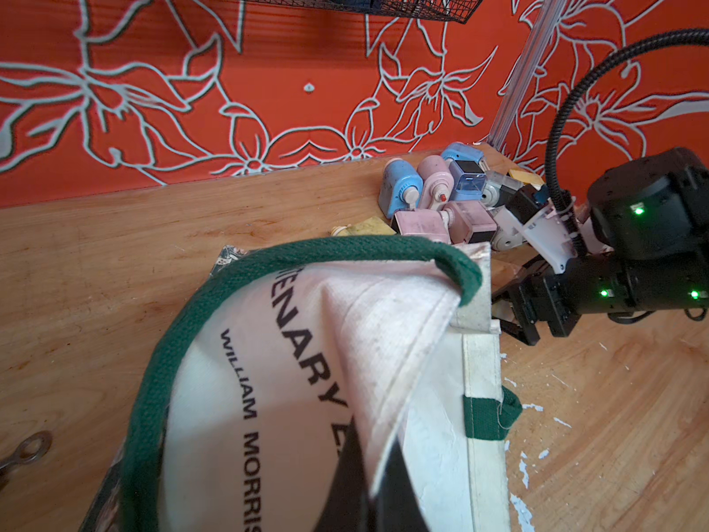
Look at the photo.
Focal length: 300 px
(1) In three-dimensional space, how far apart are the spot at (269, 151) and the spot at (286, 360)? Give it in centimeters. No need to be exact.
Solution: 55
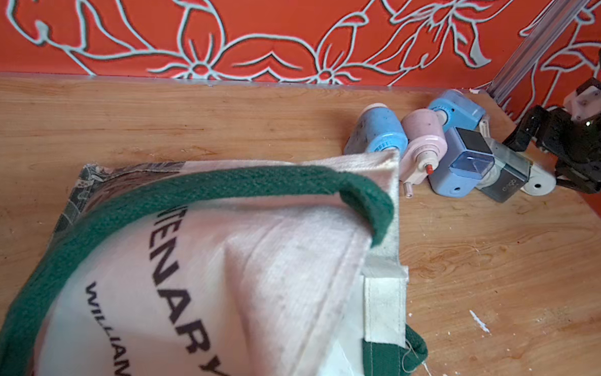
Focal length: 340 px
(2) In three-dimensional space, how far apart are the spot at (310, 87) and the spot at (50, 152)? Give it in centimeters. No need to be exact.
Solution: 41
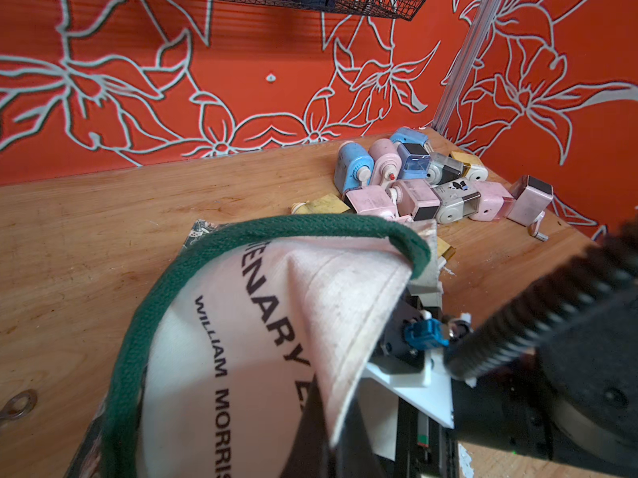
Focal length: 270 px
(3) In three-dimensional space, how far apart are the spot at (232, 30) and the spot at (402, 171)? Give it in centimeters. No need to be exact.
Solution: 39
